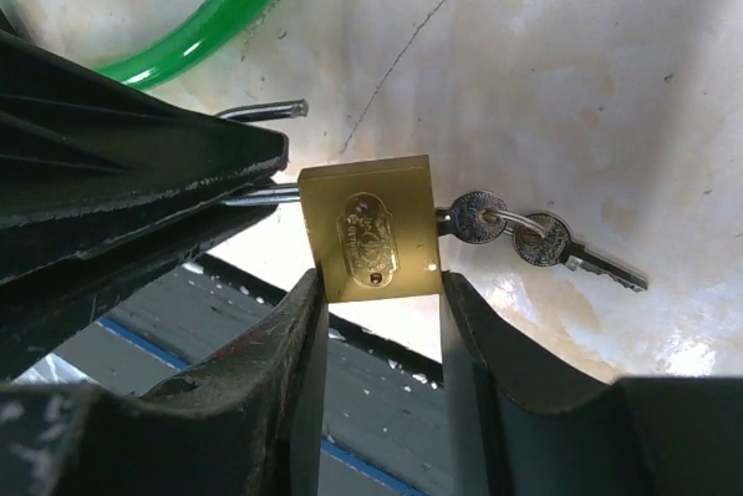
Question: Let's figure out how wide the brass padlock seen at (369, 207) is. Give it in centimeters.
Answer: about 3.0 cm

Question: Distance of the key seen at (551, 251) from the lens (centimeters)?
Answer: about 13.5 cm

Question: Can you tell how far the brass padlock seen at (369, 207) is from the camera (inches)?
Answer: about 4.9 in

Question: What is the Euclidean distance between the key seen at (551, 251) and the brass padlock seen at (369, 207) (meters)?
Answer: about 0.048 m

